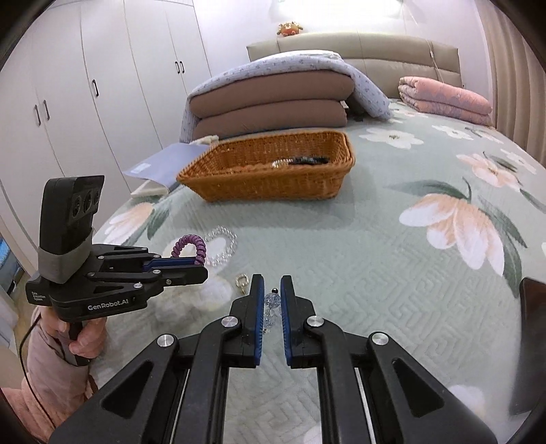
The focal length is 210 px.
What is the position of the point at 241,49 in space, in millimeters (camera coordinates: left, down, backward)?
(297, -1729, -1470)

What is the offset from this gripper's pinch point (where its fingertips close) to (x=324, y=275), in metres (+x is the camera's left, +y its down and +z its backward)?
(-0.052, 0.012, -0.074)

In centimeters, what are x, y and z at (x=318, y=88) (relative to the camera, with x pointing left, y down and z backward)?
(-16.0, -47.8, -59.4)

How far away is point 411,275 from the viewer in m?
0.175

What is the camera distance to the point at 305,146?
403mm

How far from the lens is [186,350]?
6.5 centimetres

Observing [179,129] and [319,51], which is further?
[179,129]

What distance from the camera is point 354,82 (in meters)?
0.557

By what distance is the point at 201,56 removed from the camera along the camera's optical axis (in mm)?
1510

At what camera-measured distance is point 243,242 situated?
0.266 meters

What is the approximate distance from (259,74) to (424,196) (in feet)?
2.193

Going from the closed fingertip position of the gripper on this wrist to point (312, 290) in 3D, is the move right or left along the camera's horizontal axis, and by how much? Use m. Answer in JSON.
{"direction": "right", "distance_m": 0.038}

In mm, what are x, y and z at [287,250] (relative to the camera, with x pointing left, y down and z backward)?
(-18, 26, -241)

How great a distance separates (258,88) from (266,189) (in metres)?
0.543

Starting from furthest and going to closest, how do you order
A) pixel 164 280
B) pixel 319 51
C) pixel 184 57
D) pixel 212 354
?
1. pixel 184 57
2. pixel 319 51
3. pixel 164 280
4. pixel 212 354

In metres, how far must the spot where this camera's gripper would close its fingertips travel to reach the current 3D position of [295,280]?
0.082

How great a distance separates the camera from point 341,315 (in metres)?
0.166

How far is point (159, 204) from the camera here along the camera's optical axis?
1.356ft

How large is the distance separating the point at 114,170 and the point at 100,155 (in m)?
0.136

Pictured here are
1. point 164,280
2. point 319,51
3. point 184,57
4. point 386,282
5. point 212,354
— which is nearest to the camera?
point 212,354

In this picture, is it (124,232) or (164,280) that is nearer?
(164,280)

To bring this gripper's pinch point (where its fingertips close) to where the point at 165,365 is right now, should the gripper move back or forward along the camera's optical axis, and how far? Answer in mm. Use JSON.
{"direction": "back", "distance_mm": 77}

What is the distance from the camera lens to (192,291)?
219 millimetres

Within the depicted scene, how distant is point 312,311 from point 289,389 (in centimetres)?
9.1

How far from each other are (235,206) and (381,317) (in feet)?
0.874

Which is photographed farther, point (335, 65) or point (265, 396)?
point (335, 65)

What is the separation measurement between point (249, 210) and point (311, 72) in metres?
0.596
